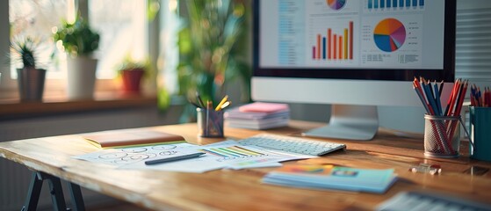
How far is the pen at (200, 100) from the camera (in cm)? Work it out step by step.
Opposite edges: (196, 91), (204, 107)
True span across the view: about 5.2 cm
Span in the image = sqrt((204 - 196)^2 + (107 - 91)^2) = 18 px
Focal length: about 540 px
Distance = focal length * true span / span in the image = 540 * 5.2 / 18 = 156.0 cm
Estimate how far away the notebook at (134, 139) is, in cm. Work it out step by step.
Opposite edges: (88, 142), (181, 135)
True span across the view: about 23.9 cm
Span in the image = sqrt((181 - 88)^2 + (142 - 135)^2) = 93 px
Distance = focal length * true span / span in the image = 540 * 23.9 / 93 = 138.8 cm
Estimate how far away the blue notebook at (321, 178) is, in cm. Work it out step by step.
Opposite edges: (265, 174), (395, 181)
True span across the view: about 22.0 cm
Span in the image = sqrt((395 - 265)^2 + (181 - 174)^2) = 130 px
Distance = focal length * true span / span in the image = 540 * 22.0 / 130 = 91.4 cm
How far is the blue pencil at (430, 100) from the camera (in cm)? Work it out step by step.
Opposite edges: (426, 83), (434, 115)
True span across the view: about 7.2 cm
Span in the image = sqrt((434 - 426)^2 + (115 - 83)^2) = 33 px
Distance = focal length * true span / span in the image = 540 * 7.2 / 33 = 117.8 cm
